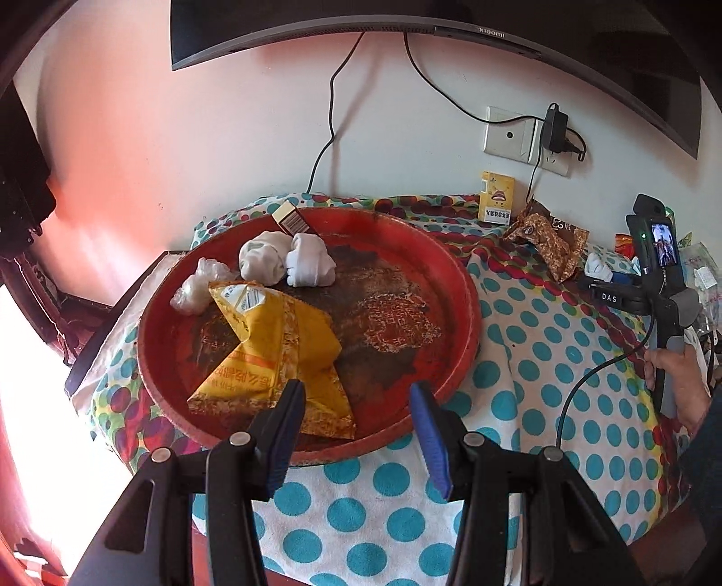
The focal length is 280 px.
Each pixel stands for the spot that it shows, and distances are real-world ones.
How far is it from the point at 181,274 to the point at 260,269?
0.105 m

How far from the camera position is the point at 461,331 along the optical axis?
0.743 feet

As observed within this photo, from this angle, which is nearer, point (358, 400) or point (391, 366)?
point (358, 400)

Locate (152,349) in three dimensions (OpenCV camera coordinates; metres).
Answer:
(-0.179, 0.033, 0.194)

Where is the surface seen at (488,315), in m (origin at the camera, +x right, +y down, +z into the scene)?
(0.122, 0.003, 0.236)

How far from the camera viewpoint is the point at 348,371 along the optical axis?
8.64 inches

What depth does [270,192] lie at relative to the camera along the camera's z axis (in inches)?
19.47

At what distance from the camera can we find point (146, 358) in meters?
0.175

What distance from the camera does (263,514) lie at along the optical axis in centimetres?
13.6

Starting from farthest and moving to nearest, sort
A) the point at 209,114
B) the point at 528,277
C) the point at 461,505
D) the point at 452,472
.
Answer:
the point at 209,114 > the point at 528,277 > the point at 461,505 > the point at 452,472

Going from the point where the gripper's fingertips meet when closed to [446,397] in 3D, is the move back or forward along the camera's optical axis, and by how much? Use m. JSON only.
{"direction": "forward", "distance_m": 0.031}

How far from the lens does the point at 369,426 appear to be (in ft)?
0.610

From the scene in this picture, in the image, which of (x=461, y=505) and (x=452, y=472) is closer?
(x=452, y=472)

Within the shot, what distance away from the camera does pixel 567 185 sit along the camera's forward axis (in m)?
0.356

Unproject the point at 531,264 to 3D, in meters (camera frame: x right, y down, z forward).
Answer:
(0.249, -0.067, 0.334)

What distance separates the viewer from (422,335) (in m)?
0.246

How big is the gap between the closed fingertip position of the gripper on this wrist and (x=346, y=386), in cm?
8.3

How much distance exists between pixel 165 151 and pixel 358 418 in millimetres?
668

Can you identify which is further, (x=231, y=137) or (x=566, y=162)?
(x=231, y=137)

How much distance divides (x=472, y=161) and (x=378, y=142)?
161mm

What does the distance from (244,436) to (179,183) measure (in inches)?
25.95

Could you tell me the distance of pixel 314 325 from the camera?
8.10 inches

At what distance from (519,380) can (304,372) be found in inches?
7.18

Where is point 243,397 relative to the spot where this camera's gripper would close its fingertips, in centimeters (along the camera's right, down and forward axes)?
(-6.8, 1.8, 2.2)

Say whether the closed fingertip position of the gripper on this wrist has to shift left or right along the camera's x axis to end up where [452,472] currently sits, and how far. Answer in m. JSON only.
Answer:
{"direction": "right", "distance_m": 0.027}

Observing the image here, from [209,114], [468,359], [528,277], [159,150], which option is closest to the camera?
[468,359]

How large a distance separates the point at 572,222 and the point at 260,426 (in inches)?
23.42
